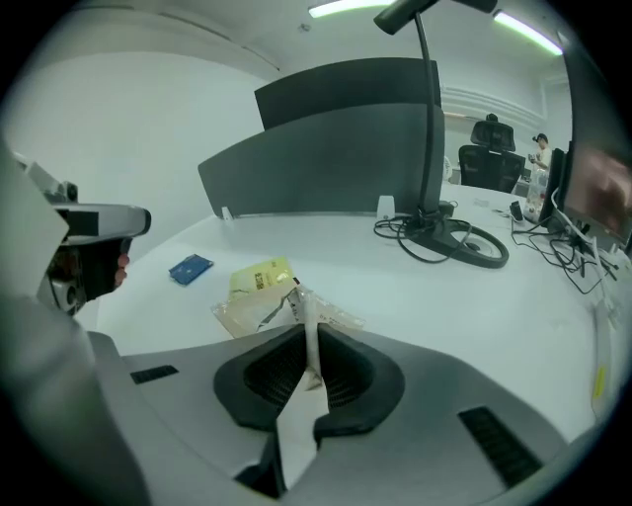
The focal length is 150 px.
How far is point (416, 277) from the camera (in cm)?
18.1
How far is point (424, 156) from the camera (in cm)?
23.4
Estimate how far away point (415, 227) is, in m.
0.247
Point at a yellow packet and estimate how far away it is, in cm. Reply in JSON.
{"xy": [260, 277], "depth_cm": 21.7}
